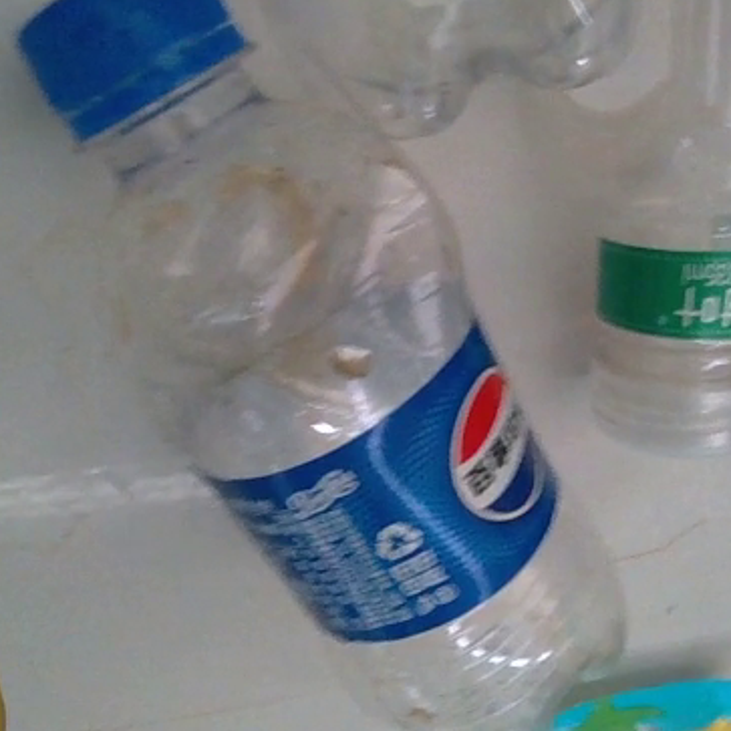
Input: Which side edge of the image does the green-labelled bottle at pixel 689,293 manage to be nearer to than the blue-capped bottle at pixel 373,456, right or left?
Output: right
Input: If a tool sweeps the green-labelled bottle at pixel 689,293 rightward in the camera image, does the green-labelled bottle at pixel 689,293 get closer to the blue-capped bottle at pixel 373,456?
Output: no
